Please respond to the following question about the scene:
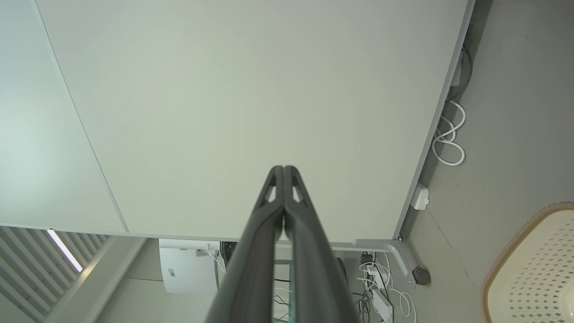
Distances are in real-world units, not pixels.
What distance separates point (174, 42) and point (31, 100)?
50.9 cm

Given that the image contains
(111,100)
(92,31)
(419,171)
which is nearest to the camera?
(92,31)

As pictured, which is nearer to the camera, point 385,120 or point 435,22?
point 435,22

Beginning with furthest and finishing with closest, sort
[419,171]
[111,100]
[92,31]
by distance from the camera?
[419,171] > [111,100] > [92,31]

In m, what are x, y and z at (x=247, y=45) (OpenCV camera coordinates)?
(-0.105, -0.308, 0.601)

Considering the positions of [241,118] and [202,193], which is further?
[202,193]

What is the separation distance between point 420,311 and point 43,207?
166.4 centimetres

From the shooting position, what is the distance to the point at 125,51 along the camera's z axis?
599mm

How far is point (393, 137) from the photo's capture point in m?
0.74

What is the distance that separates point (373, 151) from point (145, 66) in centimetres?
73.5

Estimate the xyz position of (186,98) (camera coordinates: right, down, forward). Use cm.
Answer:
(-29.8, -18.7, 67.1)

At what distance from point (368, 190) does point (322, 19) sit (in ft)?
1.92

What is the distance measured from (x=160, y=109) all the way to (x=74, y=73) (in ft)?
0.82

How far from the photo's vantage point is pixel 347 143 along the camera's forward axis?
75.0 centimetres

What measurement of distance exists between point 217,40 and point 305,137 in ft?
1.22

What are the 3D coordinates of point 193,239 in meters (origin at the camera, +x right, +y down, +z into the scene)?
(-0.414, 0.345, 0.996)

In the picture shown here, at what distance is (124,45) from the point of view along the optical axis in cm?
59.2

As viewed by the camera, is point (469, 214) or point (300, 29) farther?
point (469, 214)

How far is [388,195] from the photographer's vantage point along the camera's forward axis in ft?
2.83

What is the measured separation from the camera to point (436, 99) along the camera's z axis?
0.67m

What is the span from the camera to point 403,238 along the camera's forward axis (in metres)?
0.99

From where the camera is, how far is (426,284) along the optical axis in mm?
917

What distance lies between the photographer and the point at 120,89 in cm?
65.2
